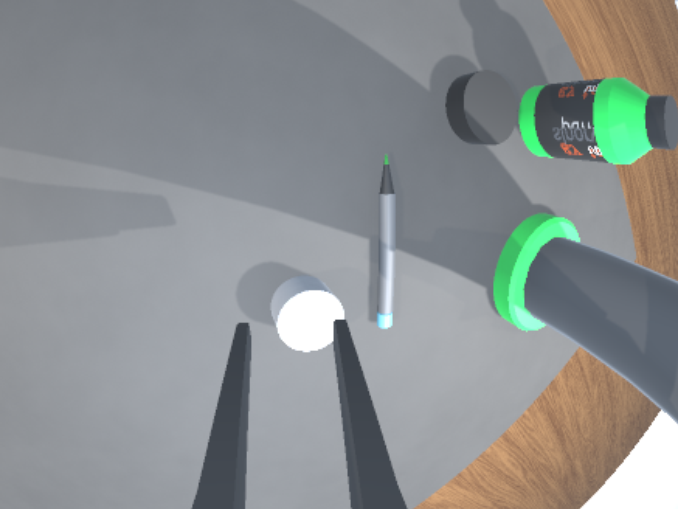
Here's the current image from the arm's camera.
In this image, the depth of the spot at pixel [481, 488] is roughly 152.7cm.
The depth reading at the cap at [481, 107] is 19.2cm.
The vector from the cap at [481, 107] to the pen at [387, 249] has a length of 10.0cm.
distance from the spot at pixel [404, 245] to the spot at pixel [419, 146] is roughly 6.0cm
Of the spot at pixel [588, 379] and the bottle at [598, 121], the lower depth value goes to the bottle at [598, 121].
